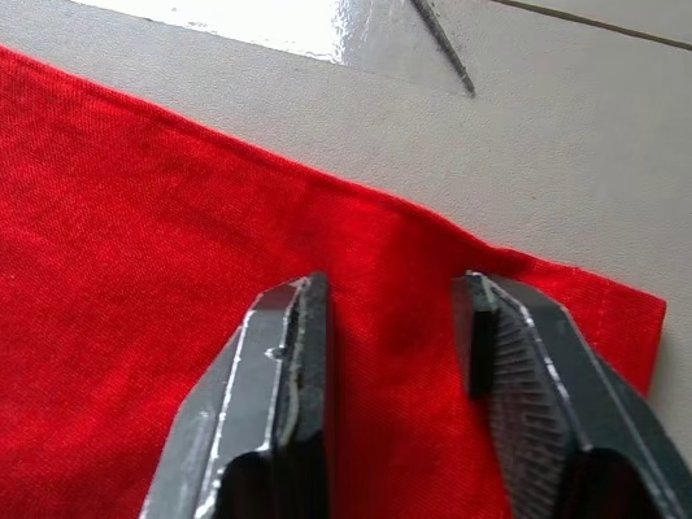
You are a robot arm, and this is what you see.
Please verify whether the lens is less than 150 mm from the spot at pixel [387, 435].
=> Yes.
closer one? the spot at pixel [495, 410] / the spot at pixel [218, 427]
Use a full sentence.
=> Of the spot at pixel [218, 427] and the spot at pixel [495, 410], the one nearer the lens is the spot at pixel [218, 427].
Tell me the distance from the camera to the spot at pixel [392, 243]. Use a full sentence.
=> The z-distance from the camera to the spot at pixel [392, 243] is 103 mm.
Given 300 mm, is the spot at pixel [388, 30] nearer the camera than that?
=> Yes.
Judging from the image, how far is the spot at pixel [495, 410] from the spot at pixel [218, 427]? Use a full sentence.
=> Taking depth into account, the spot at pixel [495, 410] and the spot at pixel [218, 427] are 48 mm apart.
